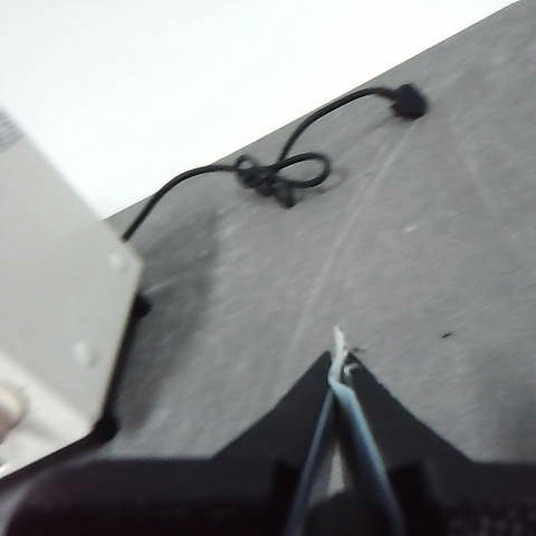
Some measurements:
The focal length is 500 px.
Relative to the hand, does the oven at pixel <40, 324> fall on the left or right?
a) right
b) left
b
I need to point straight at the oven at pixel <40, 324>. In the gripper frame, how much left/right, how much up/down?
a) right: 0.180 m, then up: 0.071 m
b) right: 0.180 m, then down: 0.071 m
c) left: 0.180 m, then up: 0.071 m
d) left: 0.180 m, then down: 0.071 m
d
